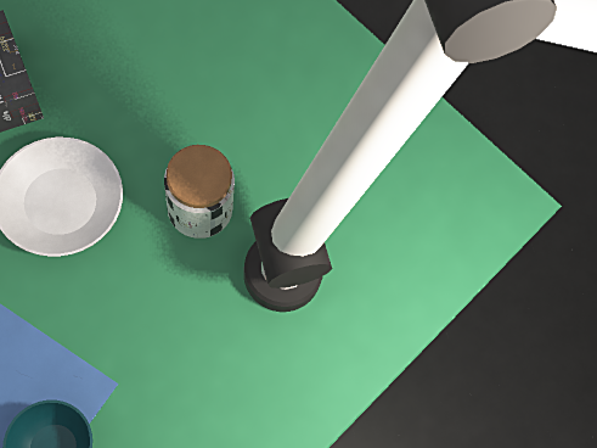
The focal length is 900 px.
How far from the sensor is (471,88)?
2136mm

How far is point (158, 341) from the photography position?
109.3 centimetres

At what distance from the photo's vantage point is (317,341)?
111.1 centimetres

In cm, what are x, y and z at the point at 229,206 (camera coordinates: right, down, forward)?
(-8.4, -2.1, 108.9)

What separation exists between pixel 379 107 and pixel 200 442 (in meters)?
0.533

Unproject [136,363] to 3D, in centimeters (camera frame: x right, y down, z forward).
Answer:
(-19.3, 16.6, 108.1)

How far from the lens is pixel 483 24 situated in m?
0.553

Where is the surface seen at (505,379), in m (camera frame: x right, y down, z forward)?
(0.438, 0.328, 1.905)

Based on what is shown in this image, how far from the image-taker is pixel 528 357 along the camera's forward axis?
192.6 cm

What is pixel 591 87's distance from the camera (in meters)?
2.169

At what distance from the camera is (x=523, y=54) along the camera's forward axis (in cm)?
218.2

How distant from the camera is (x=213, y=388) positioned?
1080 millimetres

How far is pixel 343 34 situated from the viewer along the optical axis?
126.2 centimetres
